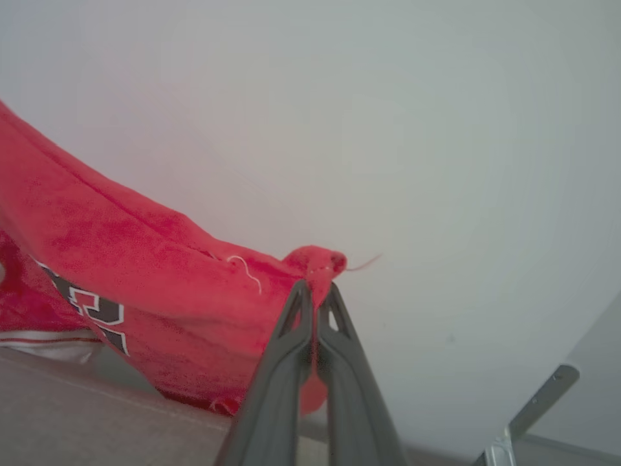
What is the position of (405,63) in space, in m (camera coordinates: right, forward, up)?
(0.053, 0.177, 0.095)

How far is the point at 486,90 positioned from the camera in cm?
17.9

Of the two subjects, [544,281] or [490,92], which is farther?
[544,281]

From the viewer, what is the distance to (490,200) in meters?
0.216

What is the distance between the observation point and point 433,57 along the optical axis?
0.173 m

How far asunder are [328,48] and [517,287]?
0.223 metres

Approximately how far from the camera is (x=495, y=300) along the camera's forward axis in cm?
26.2

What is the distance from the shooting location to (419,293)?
0.942 ft

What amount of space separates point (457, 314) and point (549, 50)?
213 millimetres

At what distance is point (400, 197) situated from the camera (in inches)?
8.90

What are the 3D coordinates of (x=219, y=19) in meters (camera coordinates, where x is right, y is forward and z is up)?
(-0.051, 0.177, 0.121)

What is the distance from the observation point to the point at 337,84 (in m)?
0.189

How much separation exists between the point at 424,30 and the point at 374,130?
5.9 cm

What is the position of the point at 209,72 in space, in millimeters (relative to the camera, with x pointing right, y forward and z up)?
(-65, 202, 103)

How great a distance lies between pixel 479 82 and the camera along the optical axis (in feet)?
0.581

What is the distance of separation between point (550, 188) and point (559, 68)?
2.88 inches

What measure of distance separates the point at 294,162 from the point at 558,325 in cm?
26.1

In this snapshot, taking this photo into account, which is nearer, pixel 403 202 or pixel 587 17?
pixel 587 17

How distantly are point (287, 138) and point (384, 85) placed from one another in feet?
0.227

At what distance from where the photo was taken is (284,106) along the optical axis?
0.661 feet
